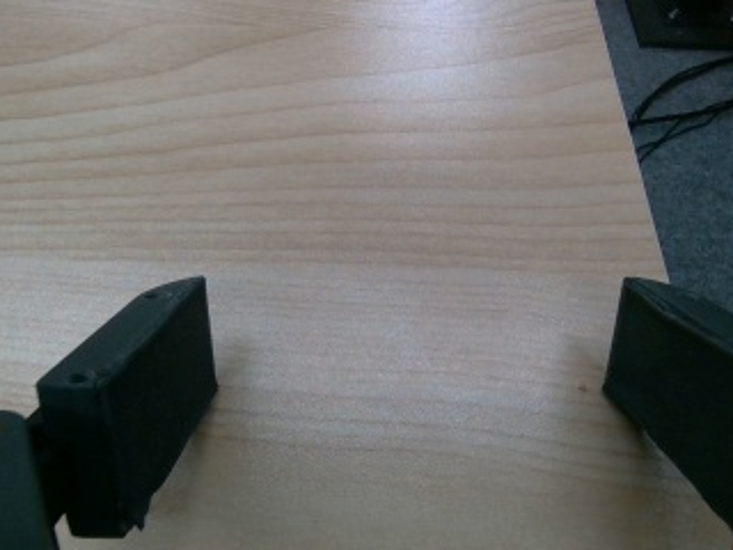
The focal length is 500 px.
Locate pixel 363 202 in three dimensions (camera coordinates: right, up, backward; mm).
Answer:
(-1, 18, -124)

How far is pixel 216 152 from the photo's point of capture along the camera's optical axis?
13.2 centimetres

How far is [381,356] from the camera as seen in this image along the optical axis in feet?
0.344

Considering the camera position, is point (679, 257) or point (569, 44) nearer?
point (569, 44)

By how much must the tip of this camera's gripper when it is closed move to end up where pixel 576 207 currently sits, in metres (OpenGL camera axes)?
(0.042, 0.023, -0.010)

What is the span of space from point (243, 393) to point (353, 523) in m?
0.033

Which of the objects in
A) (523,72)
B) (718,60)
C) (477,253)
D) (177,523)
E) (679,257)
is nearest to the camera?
(177,523)

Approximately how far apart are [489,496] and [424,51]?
0.405 ft

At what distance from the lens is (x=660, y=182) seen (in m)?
1.010

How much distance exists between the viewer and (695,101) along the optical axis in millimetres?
1111

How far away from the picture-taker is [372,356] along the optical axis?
0.344 feet

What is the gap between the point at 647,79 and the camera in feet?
3.760

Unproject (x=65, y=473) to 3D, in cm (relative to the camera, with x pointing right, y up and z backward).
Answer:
(-3.7, -2.4, -6.1)

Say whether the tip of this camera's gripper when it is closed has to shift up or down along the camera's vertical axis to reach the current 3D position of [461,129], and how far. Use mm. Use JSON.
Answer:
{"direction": "up", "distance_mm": 46}

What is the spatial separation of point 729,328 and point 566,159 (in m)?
0.072

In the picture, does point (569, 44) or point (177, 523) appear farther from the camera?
point (569, 44)

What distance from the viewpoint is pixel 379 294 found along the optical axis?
112 millimetres

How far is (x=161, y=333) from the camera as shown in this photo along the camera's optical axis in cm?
7.1

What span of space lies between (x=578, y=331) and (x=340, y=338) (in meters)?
0.052

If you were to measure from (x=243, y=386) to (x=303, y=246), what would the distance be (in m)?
0.035

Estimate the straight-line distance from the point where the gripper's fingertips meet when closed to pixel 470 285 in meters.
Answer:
0.014

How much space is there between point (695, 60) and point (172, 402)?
4.815 ft

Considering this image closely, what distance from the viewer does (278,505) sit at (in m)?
0.091

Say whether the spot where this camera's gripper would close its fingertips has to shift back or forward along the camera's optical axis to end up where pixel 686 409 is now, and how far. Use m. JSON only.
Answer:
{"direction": "back", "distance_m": 0.041}

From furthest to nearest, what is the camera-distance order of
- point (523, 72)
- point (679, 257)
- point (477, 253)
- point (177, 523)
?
point (679, 257)
point (523, 72)
point (477, 253)
point (177, 523)

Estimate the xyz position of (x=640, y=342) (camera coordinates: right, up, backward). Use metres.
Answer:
(0.044, -0.011, -0.080)

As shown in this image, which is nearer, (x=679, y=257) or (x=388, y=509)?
(x=388, y=509)
